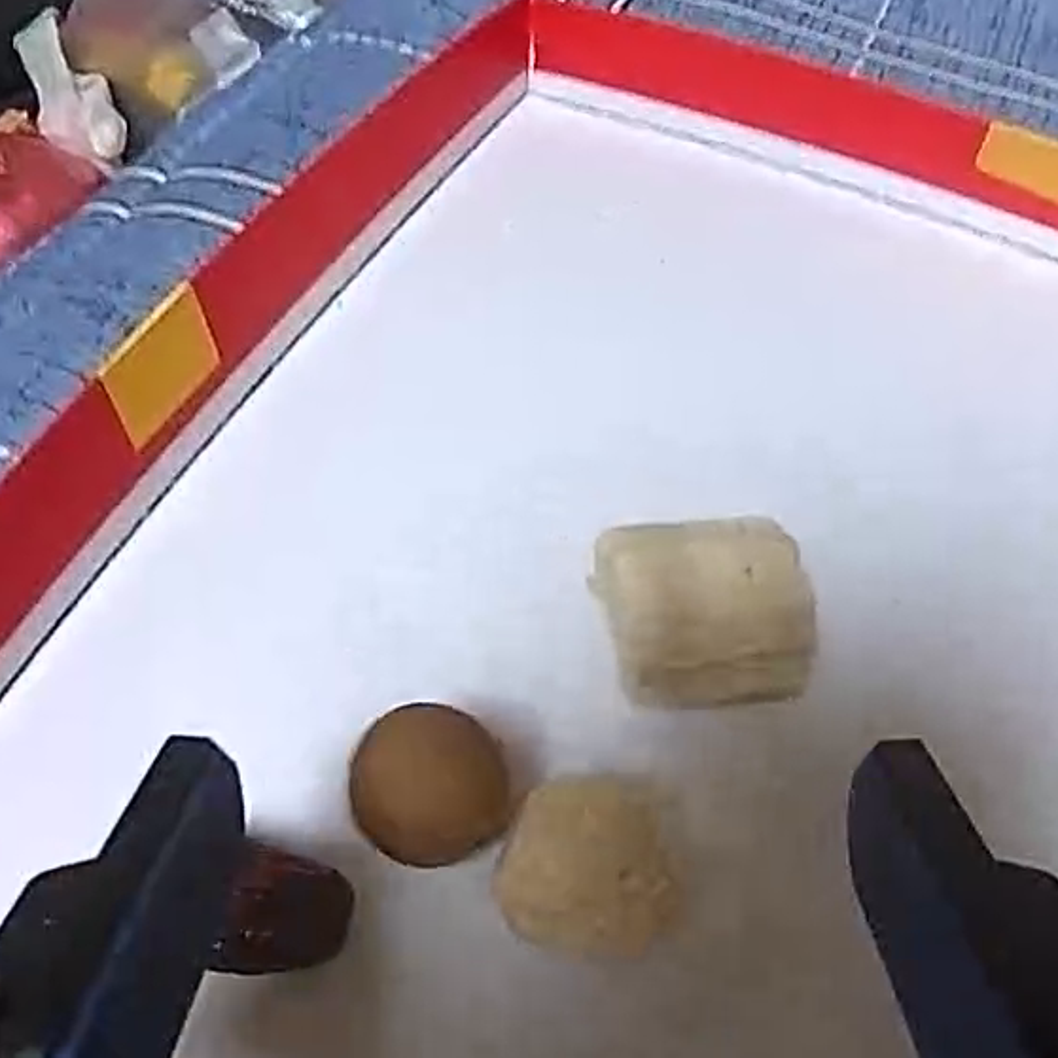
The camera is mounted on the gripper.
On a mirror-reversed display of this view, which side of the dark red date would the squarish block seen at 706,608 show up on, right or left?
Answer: Left
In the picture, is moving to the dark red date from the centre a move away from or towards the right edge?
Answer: Away from
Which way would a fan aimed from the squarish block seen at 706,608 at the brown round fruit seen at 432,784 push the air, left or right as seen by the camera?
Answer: Left
